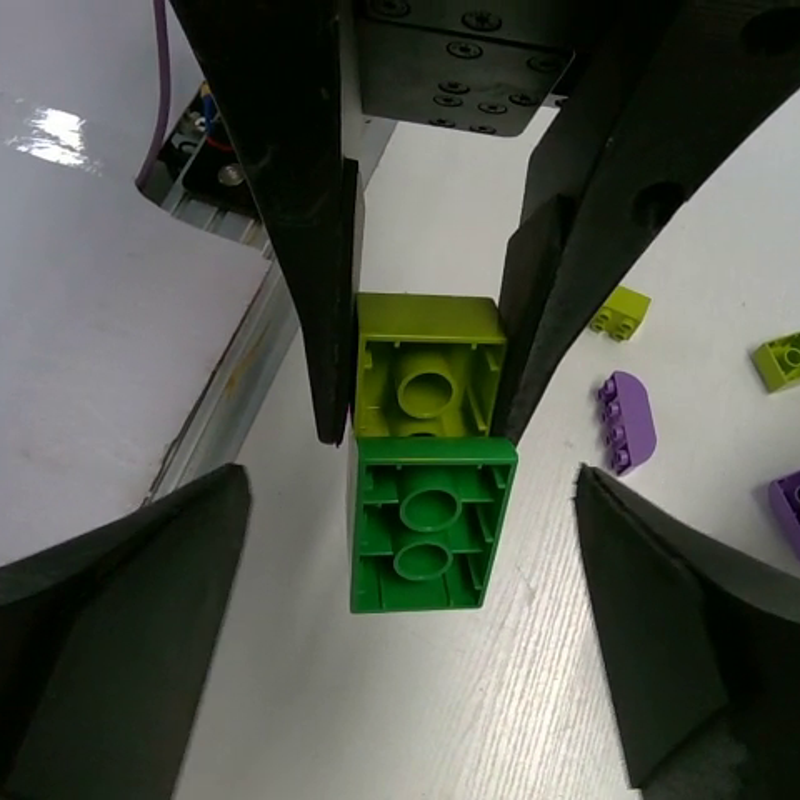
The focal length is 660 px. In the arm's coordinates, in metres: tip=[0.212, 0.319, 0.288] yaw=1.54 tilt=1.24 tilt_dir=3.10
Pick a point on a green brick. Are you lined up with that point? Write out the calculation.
Green brick: at (432, 350)
Spot straight below the gripper: (411, 482)
Gap right in the image ≈ 0.004 m
Gap up in the image ≈ 0.025 m
Image right, in the arm's axes = (cos(yaw), sin(yaw)) = (cos(1.54), sin(1.54)) = (0.031, 1.000)
Image up, in the arm's axes = (-sin(yaw), cos(yaw)) = (-1.000, 0.031)
Move = gap right × image right + gap up × image up = 0.004 × (0.031, 1.000) + 0.025 × (-1.000, 0.031) = (-0.025, 0.005) m
Target = tip + move = (0.212, 0.319) + (-0.025, 0.005) = (0.187, 0.324) m
Length of the move = √((-0.025)² + 0.005²) = 0.025 m
Lined up (within 0.02 m)? 0.025 ≥ 0.02, so no
